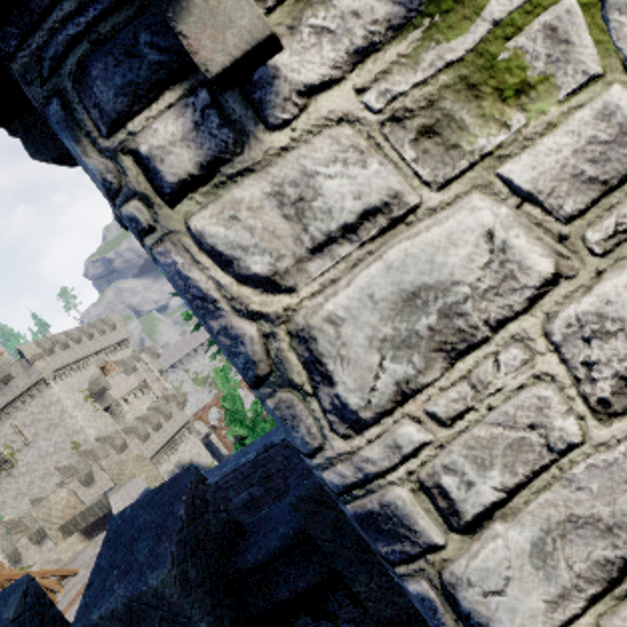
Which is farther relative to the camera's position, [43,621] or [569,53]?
[43,621]

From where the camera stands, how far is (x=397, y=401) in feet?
8.96

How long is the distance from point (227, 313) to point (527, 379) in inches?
51.9

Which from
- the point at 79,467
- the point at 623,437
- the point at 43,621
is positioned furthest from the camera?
the point at 79,467

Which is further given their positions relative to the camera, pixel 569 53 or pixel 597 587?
pixel 597 587

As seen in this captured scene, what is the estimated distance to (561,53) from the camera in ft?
8.03

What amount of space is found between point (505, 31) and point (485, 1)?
0.14 m

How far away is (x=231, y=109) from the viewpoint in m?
2.64

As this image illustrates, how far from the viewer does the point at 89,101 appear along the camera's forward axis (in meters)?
2.73

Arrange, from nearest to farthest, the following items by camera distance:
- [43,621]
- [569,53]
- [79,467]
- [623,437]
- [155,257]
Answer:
[569,53] → [623,437] → [155,257] → [43,621] → [79,467]

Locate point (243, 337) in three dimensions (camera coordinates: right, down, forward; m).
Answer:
(-0.29, 0.09, 2.84)

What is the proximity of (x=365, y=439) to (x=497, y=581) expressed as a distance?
86cm

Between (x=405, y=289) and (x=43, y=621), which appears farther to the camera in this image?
(x=43, y=621)

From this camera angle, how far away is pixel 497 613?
2818mm

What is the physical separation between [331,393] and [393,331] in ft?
1.23

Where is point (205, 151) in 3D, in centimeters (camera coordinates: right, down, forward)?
(-43, -68, 267)

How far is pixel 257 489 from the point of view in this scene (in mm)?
11119

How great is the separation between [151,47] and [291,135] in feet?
2.19

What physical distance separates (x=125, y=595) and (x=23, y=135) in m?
4.37

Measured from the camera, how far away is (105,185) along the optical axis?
2856 millimetres

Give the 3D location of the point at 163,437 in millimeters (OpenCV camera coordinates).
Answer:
(-13271, 11034, 60876)

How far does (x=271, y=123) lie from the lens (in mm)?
2624

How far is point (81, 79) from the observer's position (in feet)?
8.89
